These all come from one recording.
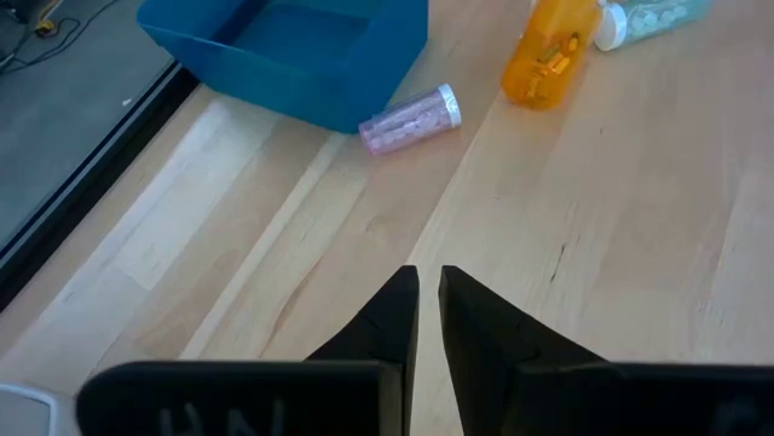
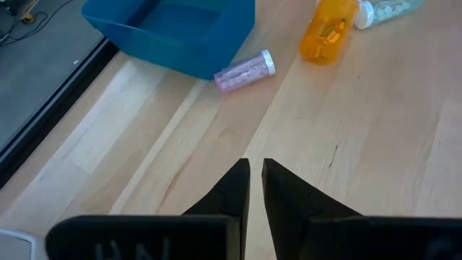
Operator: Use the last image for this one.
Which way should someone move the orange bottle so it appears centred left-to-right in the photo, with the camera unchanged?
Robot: left
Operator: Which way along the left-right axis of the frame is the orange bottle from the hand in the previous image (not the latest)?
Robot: right
